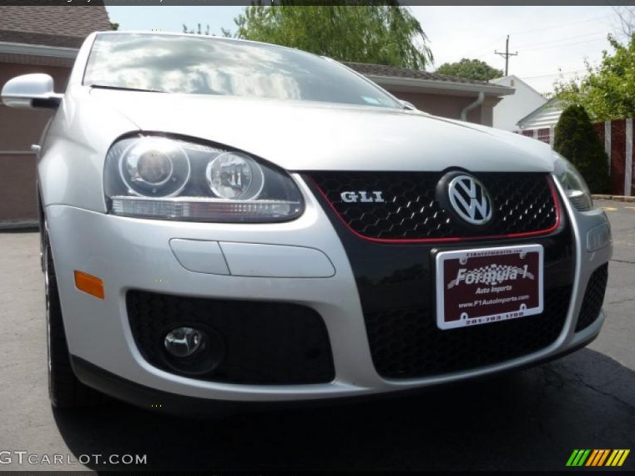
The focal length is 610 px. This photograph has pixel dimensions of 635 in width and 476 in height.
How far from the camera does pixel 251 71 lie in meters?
2.72

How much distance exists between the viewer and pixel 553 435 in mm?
2016

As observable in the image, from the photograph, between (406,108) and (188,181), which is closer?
(188,181)

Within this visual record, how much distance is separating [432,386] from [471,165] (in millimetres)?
658

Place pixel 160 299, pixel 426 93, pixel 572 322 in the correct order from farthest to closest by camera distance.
pixel 426 93
pixel 572 322
pixel 160 299

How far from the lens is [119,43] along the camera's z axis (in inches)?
107

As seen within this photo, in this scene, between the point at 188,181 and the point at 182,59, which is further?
the point at 182,59

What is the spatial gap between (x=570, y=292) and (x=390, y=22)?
21.7 meters

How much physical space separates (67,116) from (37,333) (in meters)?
1.51

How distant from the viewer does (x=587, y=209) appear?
2.10 metres

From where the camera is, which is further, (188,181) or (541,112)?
(541,112)

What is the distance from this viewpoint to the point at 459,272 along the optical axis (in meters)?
1.64

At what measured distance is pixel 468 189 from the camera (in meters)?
1.75

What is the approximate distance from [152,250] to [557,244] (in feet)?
3.89

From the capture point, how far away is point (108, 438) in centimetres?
198

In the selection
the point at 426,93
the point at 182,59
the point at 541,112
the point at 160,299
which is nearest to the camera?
the point at 160,299

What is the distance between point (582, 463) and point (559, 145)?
12.8 m

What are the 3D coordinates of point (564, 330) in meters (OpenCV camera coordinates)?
(0.78, 0.29, 1.90)

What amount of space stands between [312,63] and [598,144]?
11.9 meters

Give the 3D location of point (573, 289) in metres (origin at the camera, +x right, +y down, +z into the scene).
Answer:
(0.80, 0.16, 1.88)

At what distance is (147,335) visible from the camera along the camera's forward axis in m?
1.54

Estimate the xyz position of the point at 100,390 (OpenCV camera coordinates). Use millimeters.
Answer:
(-599, 420, 1675)

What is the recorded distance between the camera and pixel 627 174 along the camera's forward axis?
13.1 m
